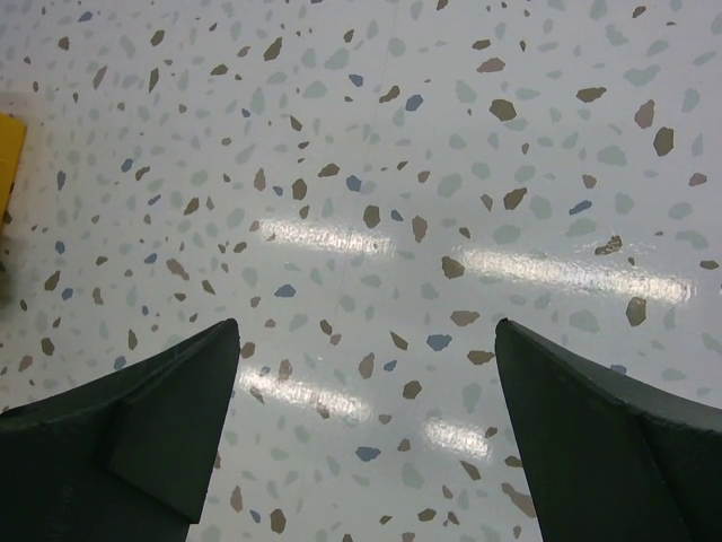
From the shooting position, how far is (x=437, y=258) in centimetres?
34.1

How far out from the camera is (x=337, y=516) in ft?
1.12

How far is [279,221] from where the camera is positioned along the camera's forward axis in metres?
0.38

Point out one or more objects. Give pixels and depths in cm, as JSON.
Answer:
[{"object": "bin", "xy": [9, 147], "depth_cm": 47.6}]

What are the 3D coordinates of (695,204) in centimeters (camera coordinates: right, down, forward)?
(21.8, -4.9, 29.3)

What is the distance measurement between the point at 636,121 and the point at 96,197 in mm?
490

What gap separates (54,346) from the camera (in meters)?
0.45

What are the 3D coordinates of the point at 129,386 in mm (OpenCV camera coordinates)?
(-48, 22, 89)

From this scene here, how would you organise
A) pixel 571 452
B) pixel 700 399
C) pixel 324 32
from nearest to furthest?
pixel 571 452
pixel 700 399
pixel 324 32

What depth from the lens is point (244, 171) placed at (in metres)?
0.40

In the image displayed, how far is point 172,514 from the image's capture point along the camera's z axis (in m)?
0.10

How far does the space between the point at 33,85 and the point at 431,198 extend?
18.85 inches

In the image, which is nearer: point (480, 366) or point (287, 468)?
point (480, 366)

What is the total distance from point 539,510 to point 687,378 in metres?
0.24

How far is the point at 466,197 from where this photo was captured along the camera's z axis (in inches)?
13.35

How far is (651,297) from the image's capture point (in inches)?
11.64

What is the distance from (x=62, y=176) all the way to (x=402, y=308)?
0.40 m
